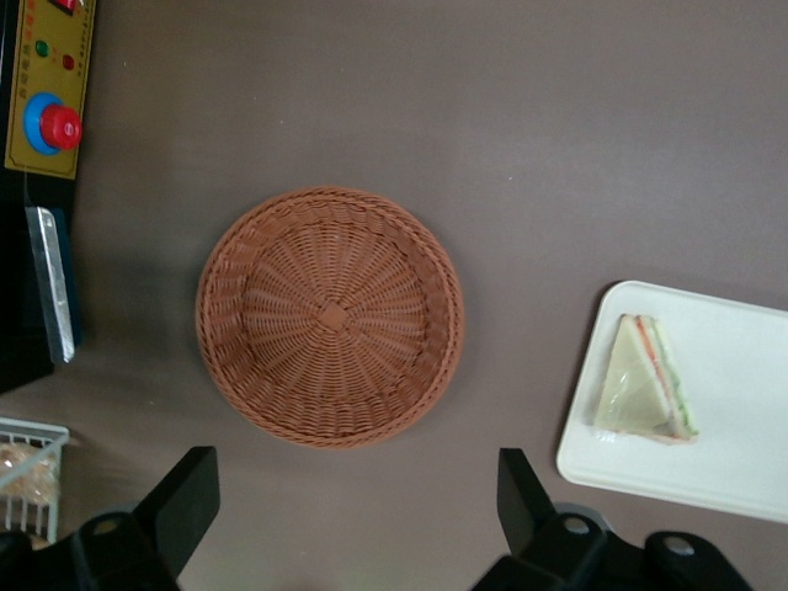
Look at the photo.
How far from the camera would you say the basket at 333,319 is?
About 56.4 centimetres
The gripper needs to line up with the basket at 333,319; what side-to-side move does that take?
Left 6.1 centimetres
